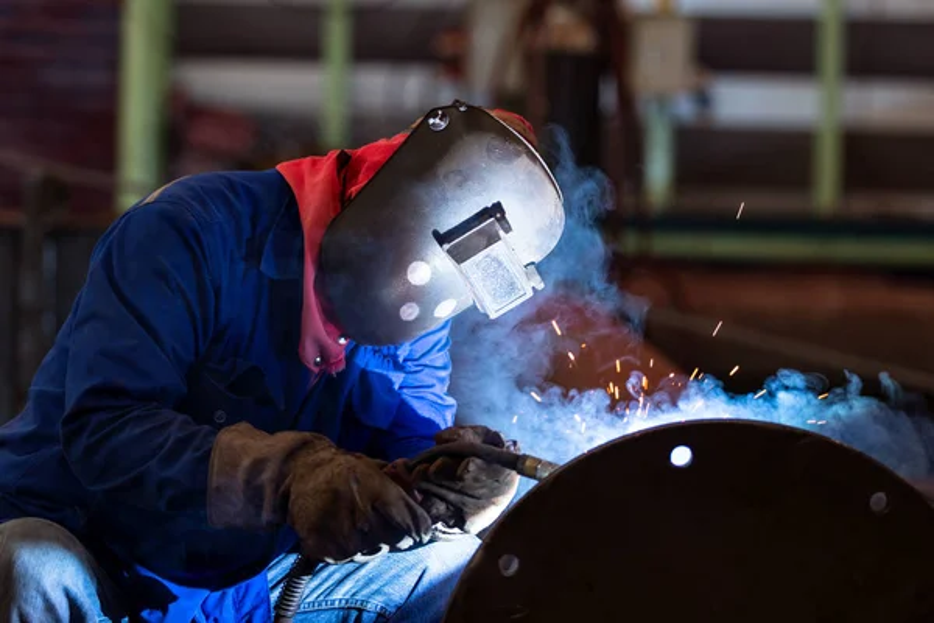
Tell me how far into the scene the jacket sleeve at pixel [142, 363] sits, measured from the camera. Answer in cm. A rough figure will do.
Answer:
195 centimetres
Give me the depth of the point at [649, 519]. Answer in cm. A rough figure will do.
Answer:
177 centimetres
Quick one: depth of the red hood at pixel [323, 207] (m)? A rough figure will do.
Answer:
2.12 metres
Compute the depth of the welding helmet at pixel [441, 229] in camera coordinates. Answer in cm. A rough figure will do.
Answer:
207 centimetres
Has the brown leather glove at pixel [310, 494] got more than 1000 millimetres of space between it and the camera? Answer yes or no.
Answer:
Yes
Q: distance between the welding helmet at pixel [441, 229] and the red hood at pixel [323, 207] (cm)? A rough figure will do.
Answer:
16 centimetres
